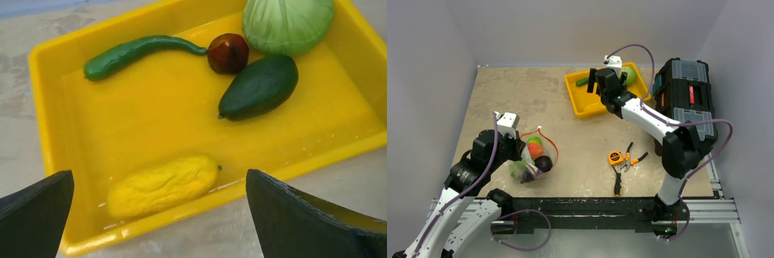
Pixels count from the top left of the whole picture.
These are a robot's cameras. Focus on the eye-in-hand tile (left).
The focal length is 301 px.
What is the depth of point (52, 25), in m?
0.466
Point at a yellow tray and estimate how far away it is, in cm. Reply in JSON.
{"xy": [46, 113], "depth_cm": 33.4}
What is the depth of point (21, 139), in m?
0.391
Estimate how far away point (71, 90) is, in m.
0.403
